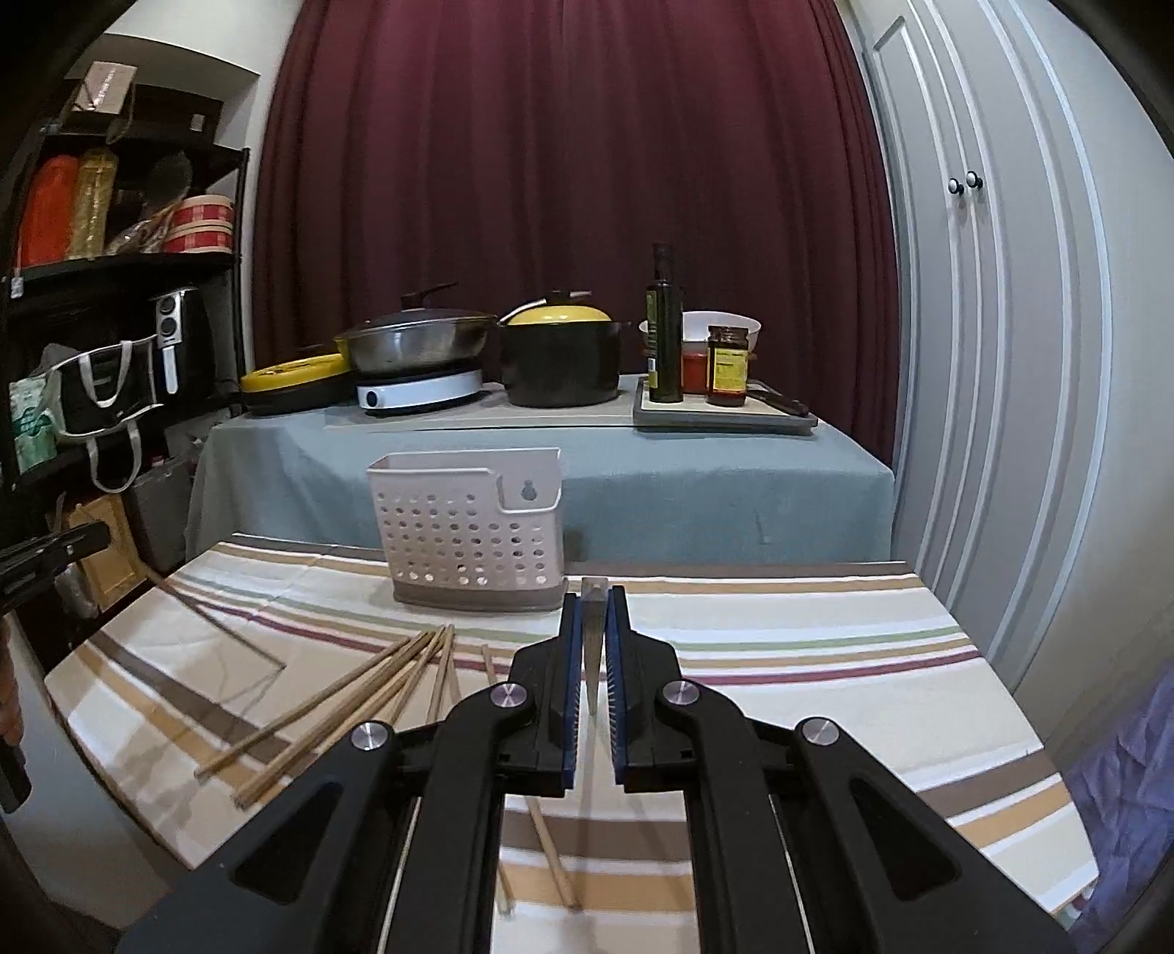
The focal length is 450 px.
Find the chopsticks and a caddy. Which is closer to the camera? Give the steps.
Chopsticks: at (351, 696), depth ≈ 29.7 cm
Caddy: at (469, 522), depth ≈ 39.7 cm
Depths: 29.7 < 39.7
Answer: chopsticks
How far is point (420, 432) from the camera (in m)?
0.69
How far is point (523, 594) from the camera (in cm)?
42.3
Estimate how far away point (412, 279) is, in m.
1.05
